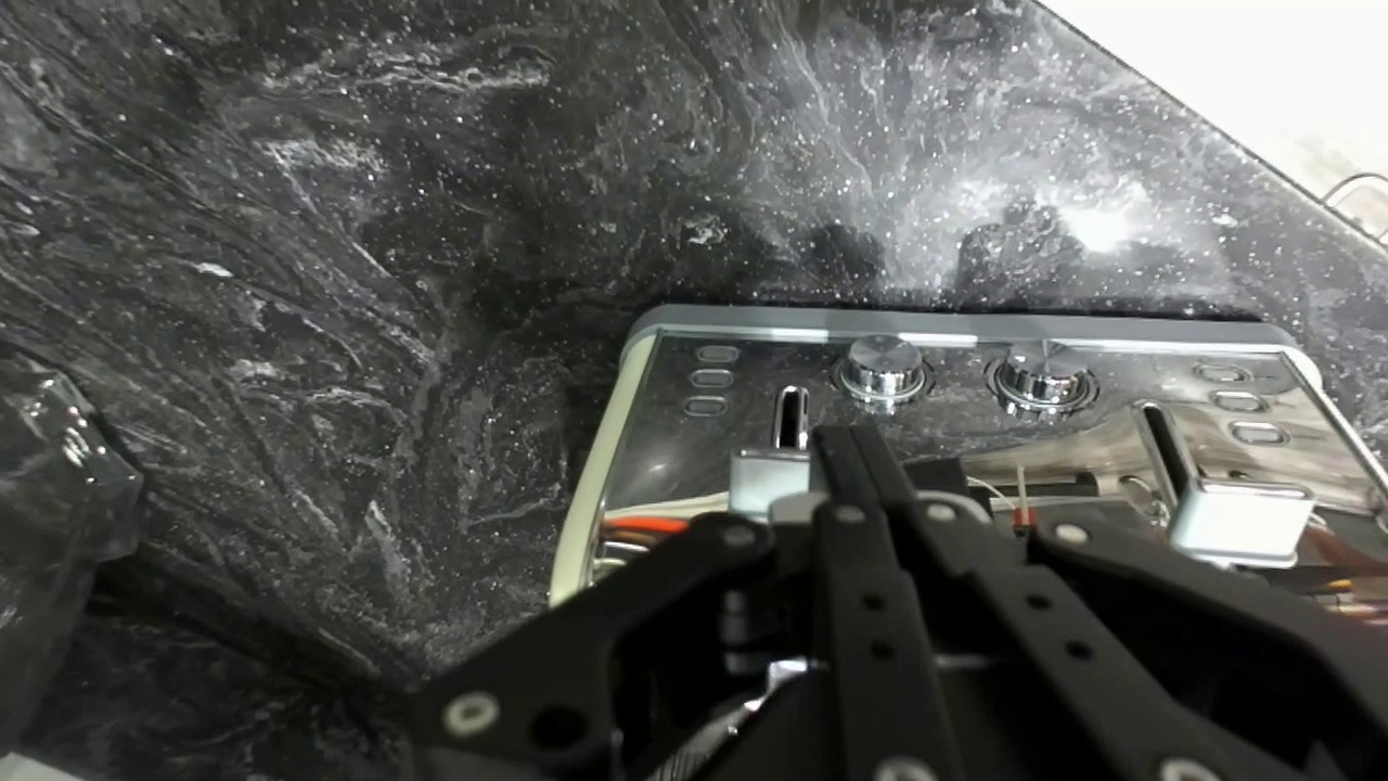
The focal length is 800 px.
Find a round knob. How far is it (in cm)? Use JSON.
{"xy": [884, 365], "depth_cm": 29.4}
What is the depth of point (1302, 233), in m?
0.301
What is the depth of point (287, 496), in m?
0.468
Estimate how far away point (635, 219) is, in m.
0.335
